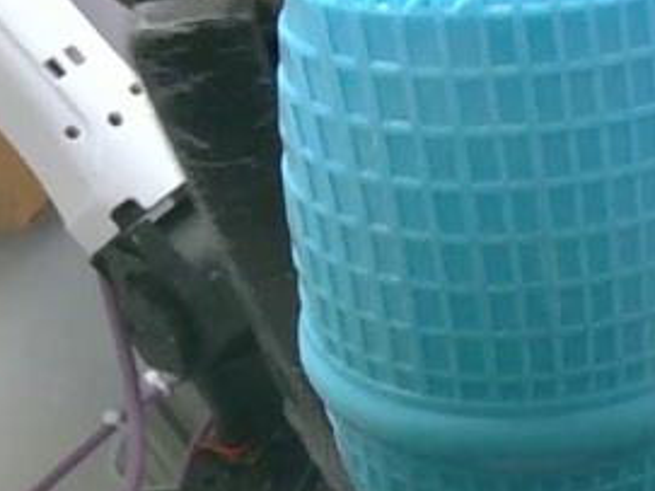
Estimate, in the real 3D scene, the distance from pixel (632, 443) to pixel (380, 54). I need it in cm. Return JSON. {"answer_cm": 3.8}
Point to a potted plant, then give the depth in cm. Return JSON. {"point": null, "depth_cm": null}
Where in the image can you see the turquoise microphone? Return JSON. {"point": [523, 262]}
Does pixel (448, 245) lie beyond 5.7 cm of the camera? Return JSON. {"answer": true}
